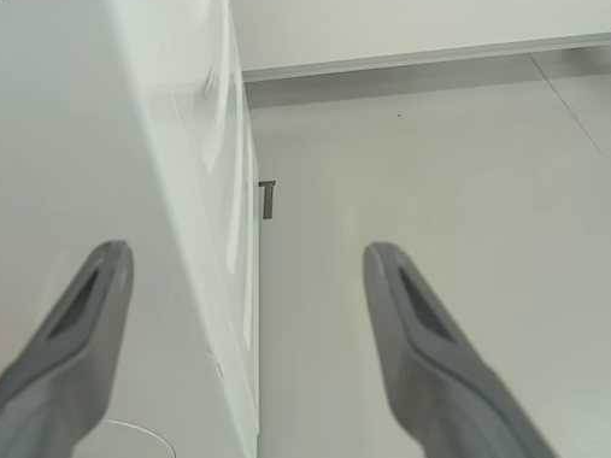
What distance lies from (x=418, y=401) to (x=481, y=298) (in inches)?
23.00

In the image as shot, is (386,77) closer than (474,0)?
No

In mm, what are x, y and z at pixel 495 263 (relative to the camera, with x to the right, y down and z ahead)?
(207, 38, 685)

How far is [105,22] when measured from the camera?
0.726 ft

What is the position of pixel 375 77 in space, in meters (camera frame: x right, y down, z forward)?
(0.115, -0.261, 1.045)

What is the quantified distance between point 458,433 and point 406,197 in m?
0.73

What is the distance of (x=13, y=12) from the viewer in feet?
0.70

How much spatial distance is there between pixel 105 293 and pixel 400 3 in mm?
847

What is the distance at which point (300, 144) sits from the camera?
90.8cm

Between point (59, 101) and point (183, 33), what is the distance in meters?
0.14

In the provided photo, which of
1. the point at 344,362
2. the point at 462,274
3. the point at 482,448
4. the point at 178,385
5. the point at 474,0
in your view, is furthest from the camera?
the point at 474,0

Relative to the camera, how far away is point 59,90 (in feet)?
0.77

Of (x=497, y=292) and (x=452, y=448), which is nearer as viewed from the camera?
(x=452, y=448)

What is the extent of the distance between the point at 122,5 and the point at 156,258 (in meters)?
0.13

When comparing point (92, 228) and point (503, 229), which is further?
point (503, 229)

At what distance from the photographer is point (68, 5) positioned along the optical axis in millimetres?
215

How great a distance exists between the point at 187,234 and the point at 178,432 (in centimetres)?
18.0

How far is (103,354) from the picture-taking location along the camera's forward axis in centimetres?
8.6

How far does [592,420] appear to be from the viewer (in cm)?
52.9

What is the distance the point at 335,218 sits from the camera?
0.76 m

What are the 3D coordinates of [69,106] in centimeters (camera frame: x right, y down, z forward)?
(-10.0, -5.3, 24.0)

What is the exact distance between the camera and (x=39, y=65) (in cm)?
22.8

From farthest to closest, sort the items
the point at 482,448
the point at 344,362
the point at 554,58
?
the point at 554,58 → the point at 344,362 → the point at 482,448
